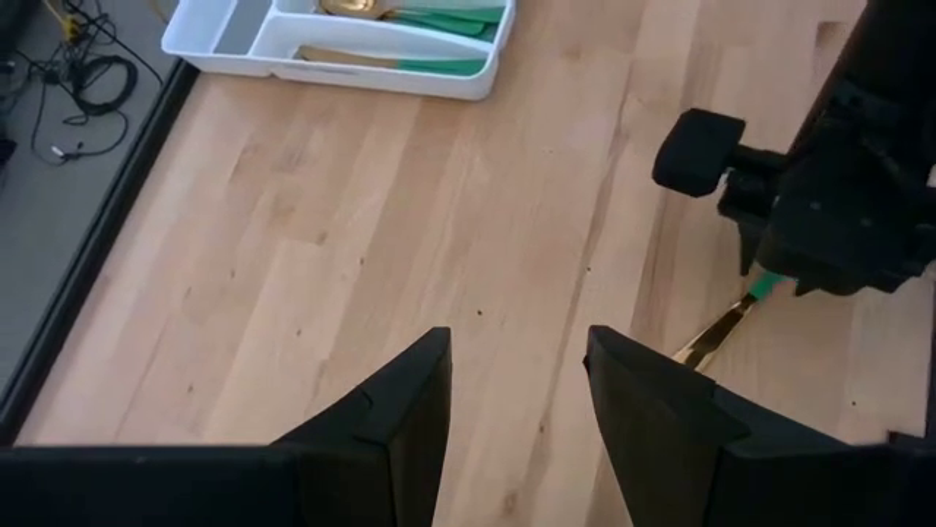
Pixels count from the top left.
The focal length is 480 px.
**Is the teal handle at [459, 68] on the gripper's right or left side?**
For the teal handle at [459, 68], it's left.

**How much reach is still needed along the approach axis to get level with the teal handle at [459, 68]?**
Still 39.4 cm.

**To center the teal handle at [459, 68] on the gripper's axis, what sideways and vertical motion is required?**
The gripper should go 2.3 cm left and 8.2 cm up.

